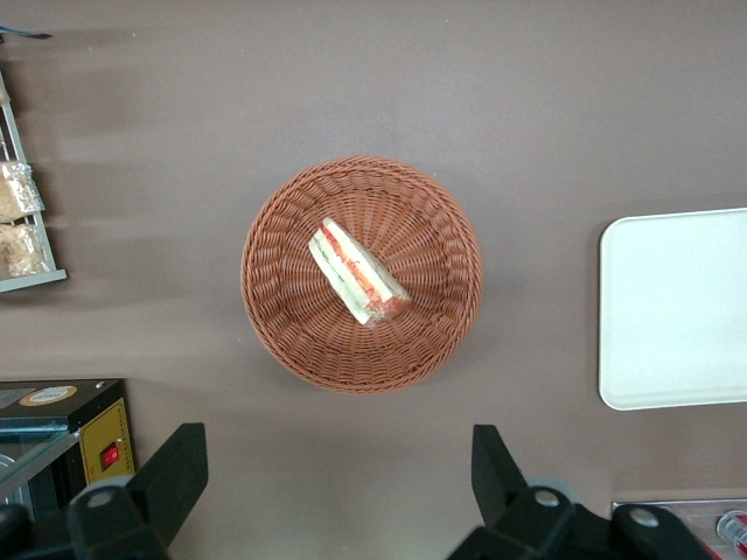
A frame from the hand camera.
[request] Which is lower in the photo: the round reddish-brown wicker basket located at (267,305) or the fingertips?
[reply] The fingertips.
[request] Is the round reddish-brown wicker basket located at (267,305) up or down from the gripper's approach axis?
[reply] Down.
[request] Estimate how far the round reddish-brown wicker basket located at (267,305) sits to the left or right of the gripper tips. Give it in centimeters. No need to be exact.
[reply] 12 centimeters left.
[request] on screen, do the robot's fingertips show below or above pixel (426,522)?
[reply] Above.
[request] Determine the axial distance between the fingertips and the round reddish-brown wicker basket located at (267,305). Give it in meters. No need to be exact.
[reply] Approx. 0.41 meters.
